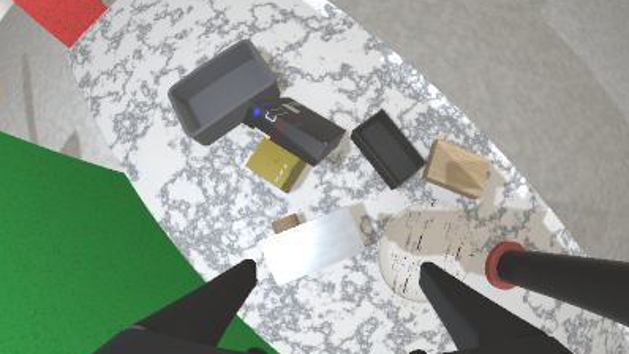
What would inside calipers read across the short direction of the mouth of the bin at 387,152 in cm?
5.6
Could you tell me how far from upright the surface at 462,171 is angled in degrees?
90
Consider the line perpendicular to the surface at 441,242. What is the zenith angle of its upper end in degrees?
0
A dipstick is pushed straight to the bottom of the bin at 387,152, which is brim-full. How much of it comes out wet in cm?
4.2
